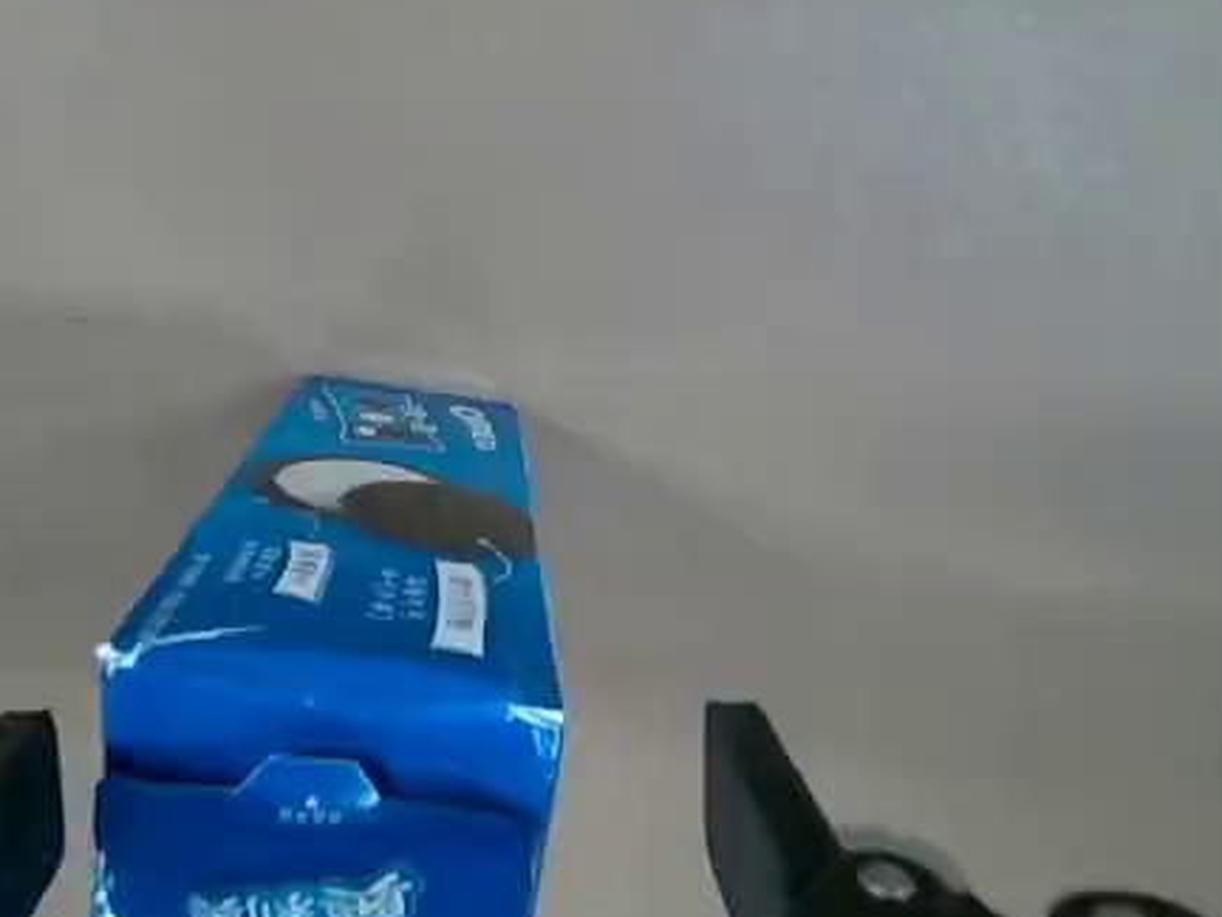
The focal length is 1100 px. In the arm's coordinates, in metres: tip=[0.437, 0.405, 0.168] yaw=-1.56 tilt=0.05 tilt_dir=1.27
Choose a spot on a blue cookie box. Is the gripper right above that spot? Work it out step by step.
Blue cookie box: pixel (349, 638)
Going straight down, the gripper lands at: (393, 714)
Gap right in the image ~ -0.005 m
Gap up in the image ~ 0.014 m
Image right, in the arm's axes = (cos(yaw), sin(yaw)) = (cos(-1.56), sin(-1.56)) = (0.011, -1.000)
Image up, in the arm's axes = (-sin(yaw), cos(yaw)) = (1.000, 0.011)
Move = gap right * image right + gap up * image up = -0.005 * (0.011, -1.000) + 0.014 * (1.000, 0.011) = (0.014, 0.005) m
Goal = tip + move = (0.437, 0.405) + (0.014, 0.005) = (0.451, 0.410) m
Distance to move = sqrt(0.014**2 + 0.005**2) = 0.015 m
Lined up (within 0.02 m)? 0.015 < 0.02, so yes
